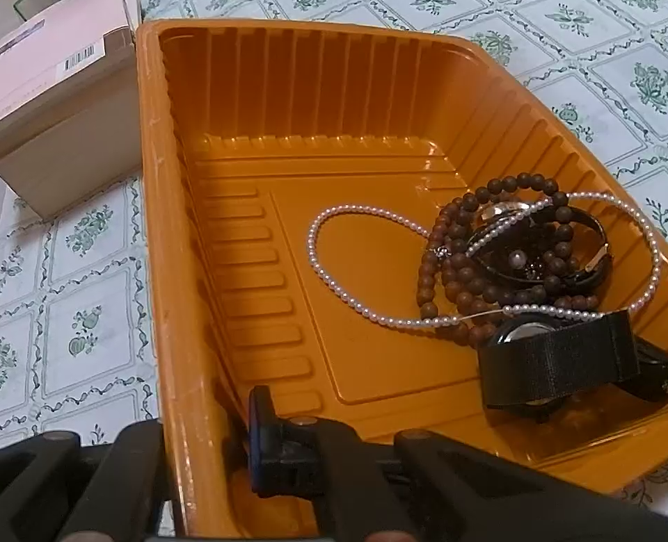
(1) what is distance of the black-strapped watch located at (560,362) to the camera
(Unit: cm)
Solution: 16.2 centimeters
(2) The pink-topped box located at (51,102) closer than 58 centimeters to the lens? Write 1 for yes and 0 for no.
Solution: 1
(3) The orange tray located at (177,219) is how far from the camera? (Unit: cm)
Solution: 14.3 centimeters
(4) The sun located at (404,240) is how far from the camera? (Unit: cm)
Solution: not found
